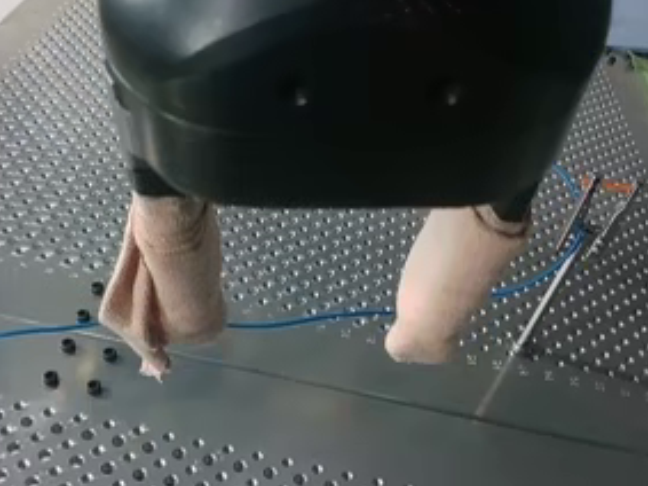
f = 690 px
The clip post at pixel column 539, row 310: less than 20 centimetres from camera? no
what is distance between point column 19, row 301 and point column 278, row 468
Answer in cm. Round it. 23
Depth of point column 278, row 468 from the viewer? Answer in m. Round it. 0.44
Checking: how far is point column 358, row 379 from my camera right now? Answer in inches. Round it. 20
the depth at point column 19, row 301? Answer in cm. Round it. 51
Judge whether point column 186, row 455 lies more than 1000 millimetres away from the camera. no
